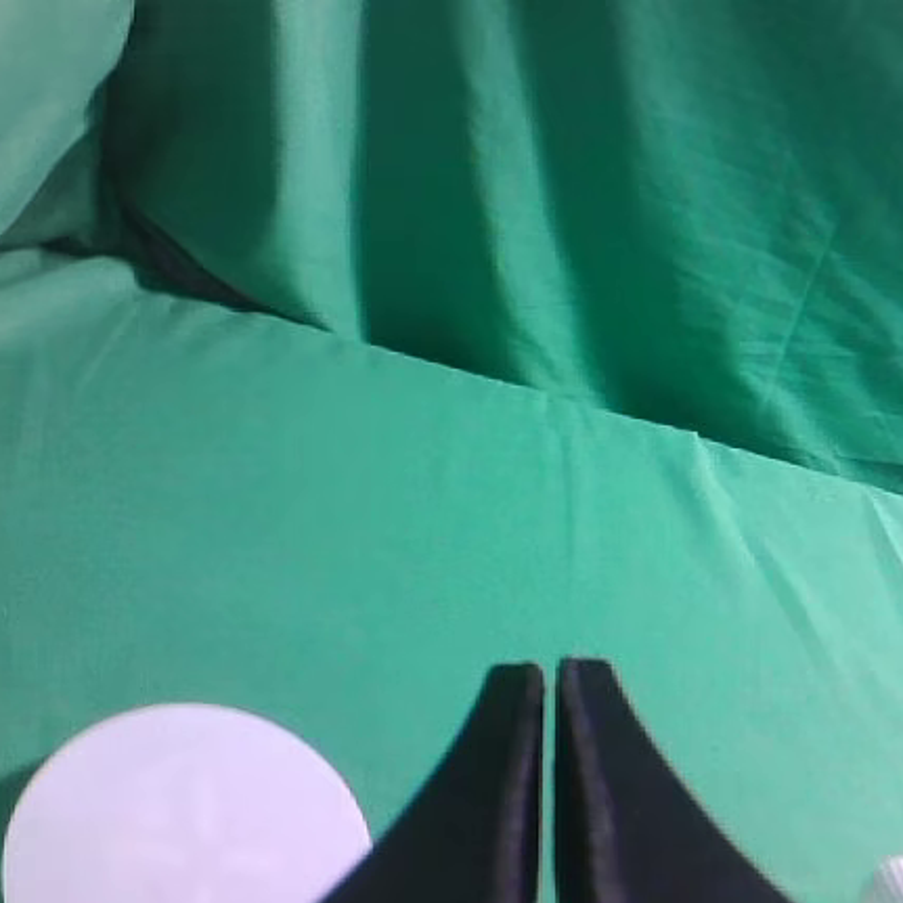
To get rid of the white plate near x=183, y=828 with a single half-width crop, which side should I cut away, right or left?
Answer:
left
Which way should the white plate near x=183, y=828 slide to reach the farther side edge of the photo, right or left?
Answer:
right
